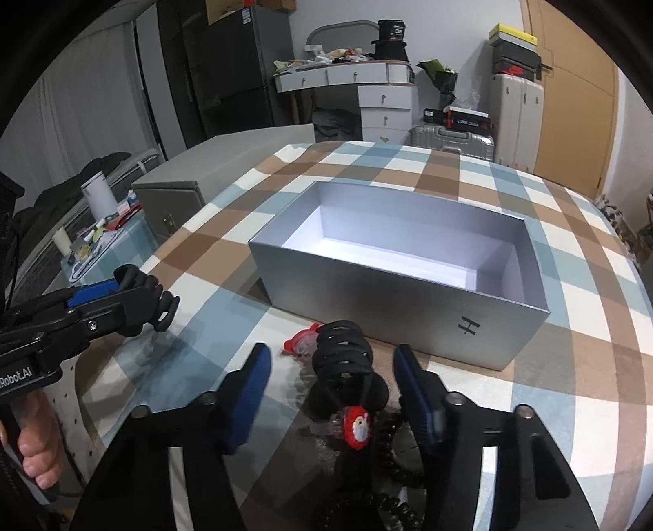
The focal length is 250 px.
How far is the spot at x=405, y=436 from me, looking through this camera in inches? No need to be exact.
4 inches

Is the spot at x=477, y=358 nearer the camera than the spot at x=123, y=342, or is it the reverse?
the spot at x=477, y=358

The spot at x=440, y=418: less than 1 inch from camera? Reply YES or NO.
NO

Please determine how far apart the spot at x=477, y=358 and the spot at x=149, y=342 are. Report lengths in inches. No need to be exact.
10 inches

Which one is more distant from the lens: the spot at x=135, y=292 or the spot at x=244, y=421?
the spot at x=135, y=292

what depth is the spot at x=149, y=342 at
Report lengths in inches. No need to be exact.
7 inches

